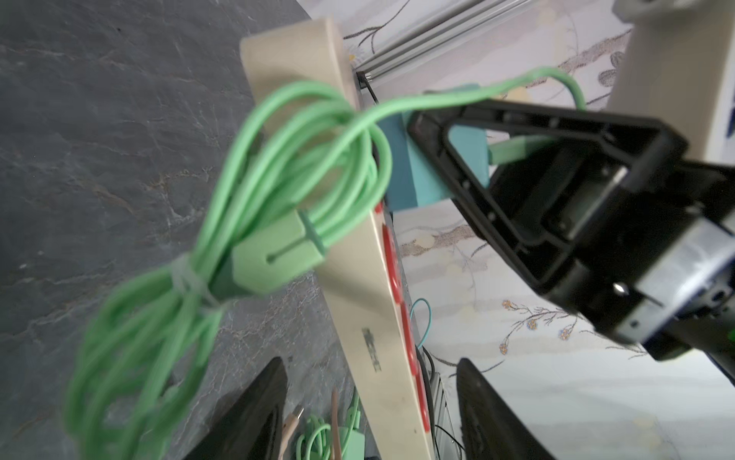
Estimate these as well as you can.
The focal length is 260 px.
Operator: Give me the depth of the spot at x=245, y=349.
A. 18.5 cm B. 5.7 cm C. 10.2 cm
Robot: A. 18.5 cm
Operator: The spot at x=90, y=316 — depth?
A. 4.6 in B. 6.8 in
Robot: A. 4.6 in
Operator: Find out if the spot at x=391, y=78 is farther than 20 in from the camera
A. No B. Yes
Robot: B. Yes
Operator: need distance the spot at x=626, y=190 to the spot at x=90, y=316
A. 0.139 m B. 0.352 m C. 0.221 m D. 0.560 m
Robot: C. 0.221 m
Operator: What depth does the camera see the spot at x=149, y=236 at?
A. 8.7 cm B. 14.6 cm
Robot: B. 14.6 cm
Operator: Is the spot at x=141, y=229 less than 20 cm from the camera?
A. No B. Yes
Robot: B. Yes
